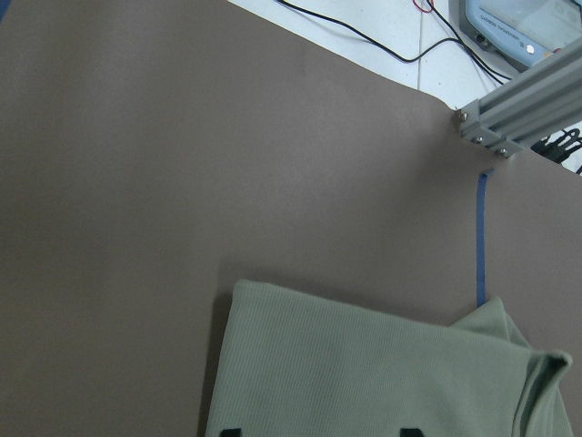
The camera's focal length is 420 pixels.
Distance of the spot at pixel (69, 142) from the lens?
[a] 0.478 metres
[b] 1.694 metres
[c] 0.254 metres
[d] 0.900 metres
[c] 0.254 metres
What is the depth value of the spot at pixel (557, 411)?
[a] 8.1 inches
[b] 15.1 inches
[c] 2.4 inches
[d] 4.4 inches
[b] 15.1 inches
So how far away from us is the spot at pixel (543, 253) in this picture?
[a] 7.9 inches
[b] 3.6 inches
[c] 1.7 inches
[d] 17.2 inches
[d] 17.2 inches
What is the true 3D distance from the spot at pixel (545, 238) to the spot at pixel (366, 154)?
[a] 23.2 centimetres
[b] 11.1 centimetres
[a] 23.2 centimetres
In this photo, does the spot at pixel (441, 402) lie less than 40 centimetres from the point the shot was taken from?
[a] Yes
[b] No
[a] Yes
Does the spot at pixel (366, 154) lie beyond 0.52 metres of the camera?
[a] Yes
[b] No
[b] No
